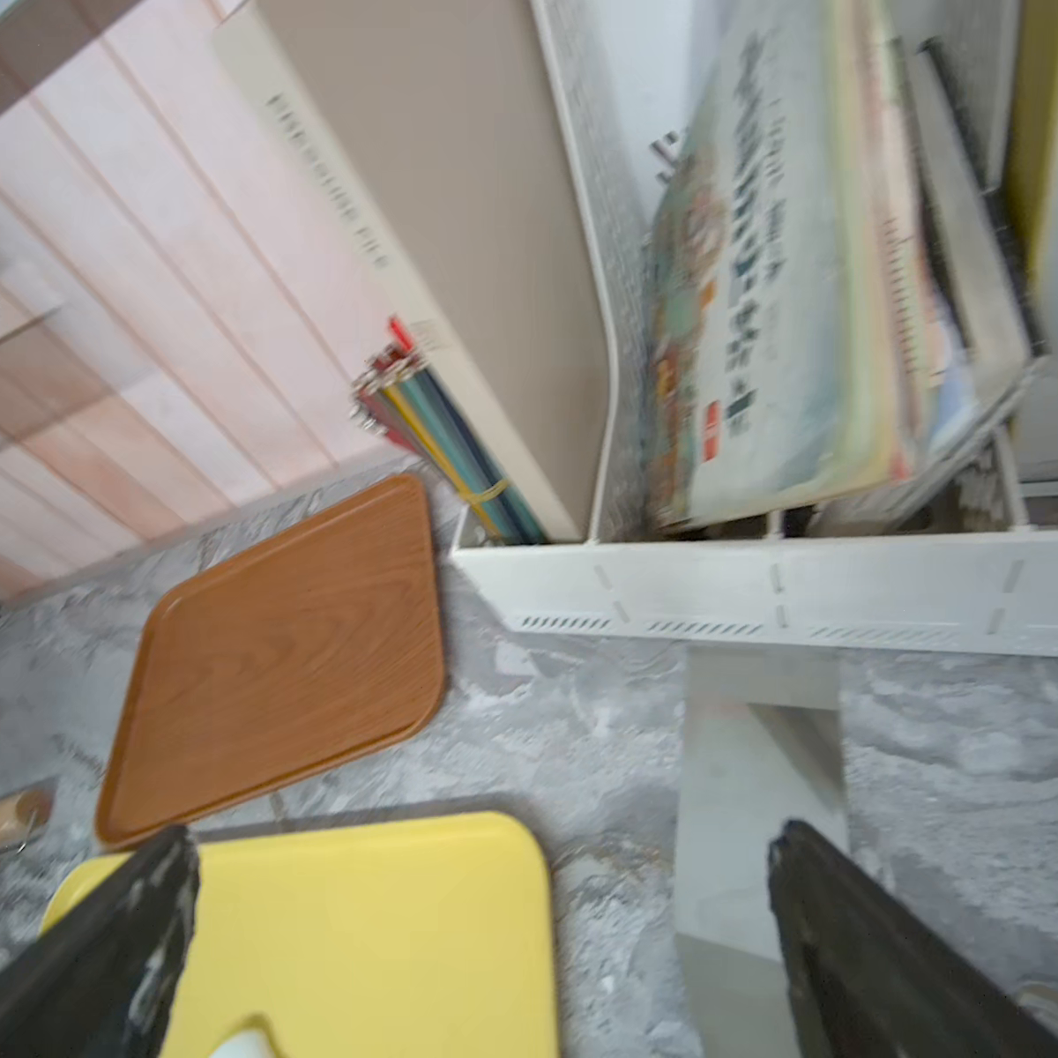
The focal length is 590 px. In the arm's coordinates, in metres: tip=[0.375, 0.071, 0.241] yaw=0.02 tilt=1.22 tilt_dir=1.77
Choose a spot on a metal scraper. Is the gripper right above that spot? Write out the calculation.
Metal scraper: pixel (756, 780)
Where the gripper would land: (733, 991)
Gap right in the picture ≈ 0.031 m
Gap up in the picture ≈ 0.078 m
Picture right, in the arm's axes = (cos(yaw), sin(yaw)) = (cos(0.02), sin(0.02)) = (1.000, 0.020)
Picture up, in the arm's axes = (-sin(yaw), cos(yaw)) = (-0.020, 1.000)
Move = gap right × picture right + gap up × picture up = 0.031 × (1.000, 0.020) + 0.078 × (-0.020, 1.000) = (0.029, 0.079) m
Goal = tip + move = (0.375, 0.071) + (0.029, 0.079) = (0.404, 0.150) m
Length of the move = √(0.029² + 0.079²) = 0.084 m
Lined up (within 0.02 m)? 0.084 ≥ 0.02, so no
